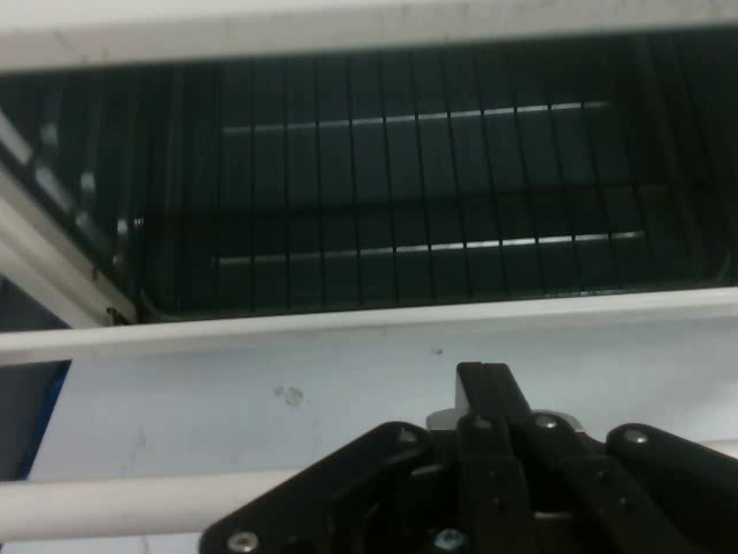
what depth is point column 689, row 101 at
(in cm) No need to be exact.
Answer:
51cm
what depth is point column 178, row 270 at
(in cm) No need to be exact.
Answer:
48cm
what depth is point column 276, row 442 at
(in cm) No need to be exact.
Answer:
45cm
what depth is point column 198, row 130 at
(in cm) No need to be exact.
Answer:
53cm
